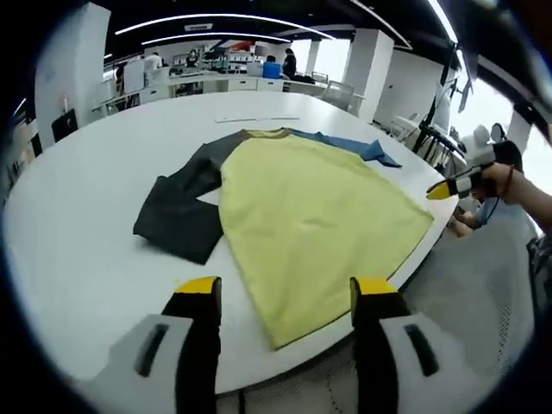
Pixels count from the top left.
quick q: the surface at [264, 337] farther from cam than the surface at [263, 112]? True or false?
False

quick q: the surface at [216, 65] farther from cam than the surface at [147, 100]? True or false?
True

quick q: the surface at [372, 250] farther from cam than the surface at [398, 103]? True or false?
False

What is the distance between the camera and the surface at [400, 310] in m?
Roughly 0.063 meters.

